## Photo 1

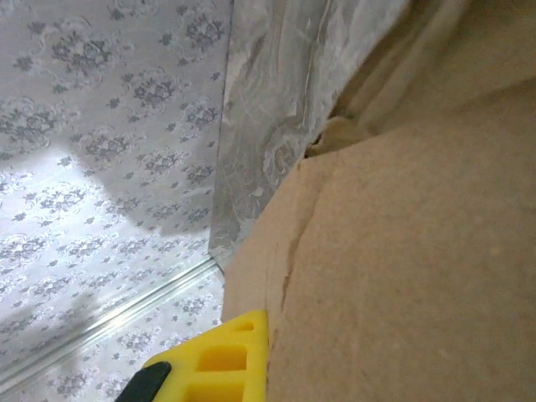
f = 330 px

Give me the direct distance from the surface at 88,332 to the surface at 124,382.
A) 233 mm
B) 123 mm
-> B)
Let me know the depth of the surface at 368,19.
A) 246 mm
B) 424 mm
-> A)
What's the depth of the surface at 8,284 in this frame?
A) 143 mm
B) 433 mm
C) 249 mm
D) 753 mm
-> B)
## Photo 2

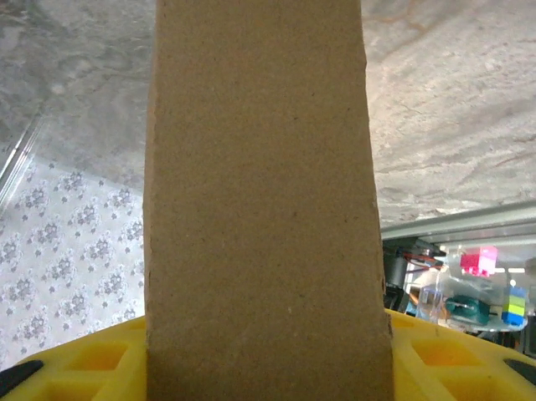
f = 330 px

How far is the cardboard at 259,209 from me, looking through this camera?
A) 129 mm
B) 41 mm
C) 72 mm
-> C)
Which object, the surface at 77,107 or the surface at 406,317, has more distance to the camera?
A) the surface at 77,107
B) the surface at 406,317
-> A)
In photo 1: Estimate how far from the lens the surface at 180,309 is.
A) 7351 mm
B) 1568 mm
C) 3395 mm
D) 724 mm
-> D)
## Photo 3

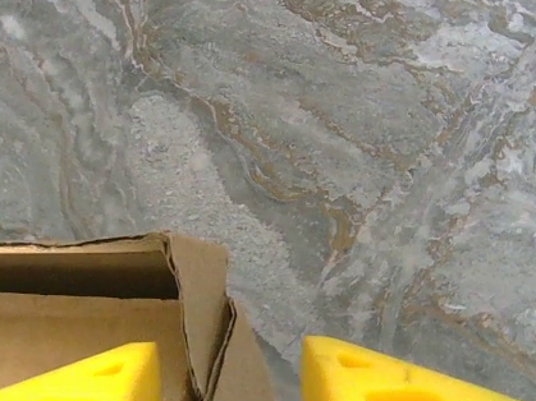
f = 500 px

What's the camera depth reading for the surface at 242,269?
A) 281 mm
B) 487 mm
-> A)
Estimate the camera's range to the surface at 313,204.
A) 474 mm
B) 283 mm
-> B)
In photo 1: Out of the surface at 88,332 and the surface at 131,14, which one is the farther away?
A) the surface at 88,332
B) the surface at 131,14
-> A)
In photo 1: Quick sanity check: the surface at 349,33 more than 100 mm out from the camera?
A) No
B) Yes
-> B)
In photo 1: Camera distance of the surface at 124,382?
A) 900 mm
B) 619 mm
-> B)
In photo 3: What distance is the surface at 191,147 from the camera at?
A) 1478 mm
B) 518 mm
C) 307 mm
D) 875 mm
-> C)
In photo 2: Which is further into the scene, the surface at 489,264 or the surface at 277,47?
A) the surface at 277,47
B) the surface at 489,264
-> B)
